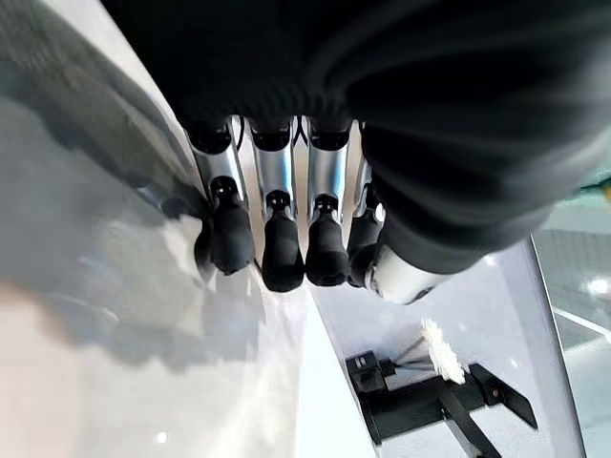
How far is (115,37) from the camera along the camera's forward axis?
108mm

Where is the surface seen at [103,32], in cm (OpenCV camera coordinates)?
(-7.0, -7.2, 10.0)

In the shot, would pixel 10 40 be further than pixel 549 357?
No

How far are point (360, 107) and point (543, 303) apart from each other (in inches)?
23.56

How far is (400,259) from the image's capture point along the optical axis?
3.73 inches

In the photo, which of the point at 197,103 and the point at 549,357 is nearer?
the point at 197,103

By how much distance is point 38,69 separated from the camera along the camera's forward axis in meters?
0.069

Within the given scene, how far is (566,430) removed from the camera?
1.819ft

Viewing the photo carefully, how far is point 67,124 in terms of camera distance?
2.92 inches

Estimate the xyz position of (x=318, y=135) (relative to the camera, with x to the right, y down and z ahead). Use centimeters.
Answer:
(0.3, -4.5, 12.1)

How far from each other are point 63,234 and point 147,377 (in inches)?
1.62

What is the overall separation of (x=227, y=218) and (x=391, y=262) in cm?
7.0

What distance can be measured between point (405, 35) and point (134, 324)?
0.286 feet

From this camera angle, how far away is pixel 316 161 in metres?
0.132

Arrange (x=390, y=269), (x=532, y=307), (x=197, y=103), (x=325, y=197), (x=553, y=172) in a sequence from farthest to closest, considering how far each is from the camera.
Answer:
(x=532, y=307)
(x=325, y=197)
(x=390, y=269)
(x=197, y=103)
(x=553, y=172)

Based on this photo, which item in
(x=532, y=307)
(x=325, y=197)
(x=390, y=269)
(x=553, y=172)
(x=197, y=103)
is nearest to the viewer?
(x=553, y=172)

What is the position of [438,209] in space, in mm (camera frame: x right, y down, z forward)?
(28, -8, 67)

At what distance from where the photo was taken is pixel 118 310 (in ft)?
0.245

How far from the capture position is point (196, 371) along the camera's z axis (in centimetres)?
10.2

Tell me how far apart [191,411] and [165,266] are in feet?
0.151

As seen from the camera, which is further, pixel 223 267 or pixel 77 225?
pixel 223 267

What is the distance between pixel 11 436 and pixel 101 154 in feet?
0.223

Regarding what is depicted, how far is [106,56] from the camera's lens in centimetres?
9.7
